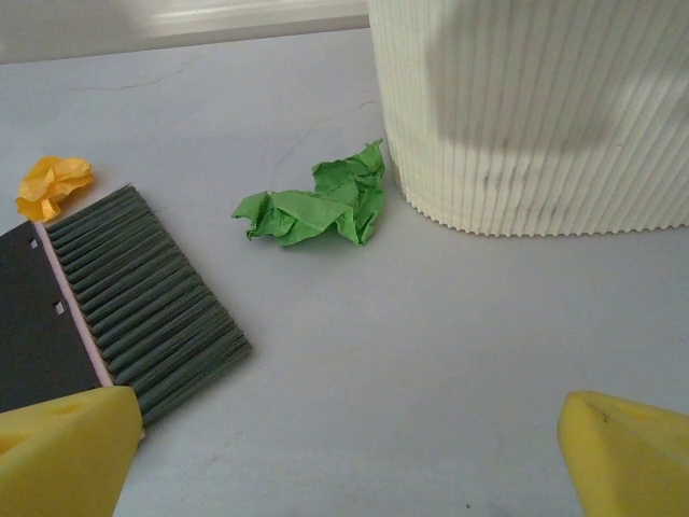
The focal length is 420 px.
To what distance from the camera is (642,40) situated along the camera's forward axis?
122 millimetres

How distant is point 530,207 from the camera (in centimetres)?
18.3

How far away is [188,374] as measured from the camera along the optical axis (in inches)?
6.69

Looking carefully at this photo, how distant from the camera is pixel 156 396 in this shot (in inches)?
6.49

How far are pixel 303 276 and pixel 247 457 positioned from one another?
8.3 centimetres

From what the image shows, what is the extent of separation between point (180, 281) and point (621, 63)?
191mm

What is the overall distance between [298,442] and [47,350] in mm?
113

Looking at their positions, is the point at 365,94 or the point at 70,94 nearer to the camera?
the point at 365,94

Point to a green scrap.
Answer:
[318,206]

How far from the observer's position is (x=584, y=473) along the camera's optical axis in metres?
0.086

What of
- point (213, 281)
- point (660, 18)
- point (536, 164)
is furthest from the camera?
point (213, 281)

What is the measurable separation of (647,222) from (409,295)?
11.2 cm

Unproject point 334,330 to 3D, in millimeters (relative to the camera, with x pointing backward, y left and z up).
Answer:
(-183, 4, -31)

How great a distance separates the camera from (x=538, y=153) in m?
0.159

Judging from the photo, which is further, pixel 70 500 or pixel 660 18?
pixel 660 18

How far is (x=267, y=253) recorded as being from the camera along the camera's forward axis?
0.709 ft

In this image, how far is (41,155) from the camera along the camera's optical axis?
308 millimetres

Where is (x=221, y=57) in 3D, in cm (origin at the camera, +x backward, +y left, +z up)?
(-36.8, 10.6, 17.6)
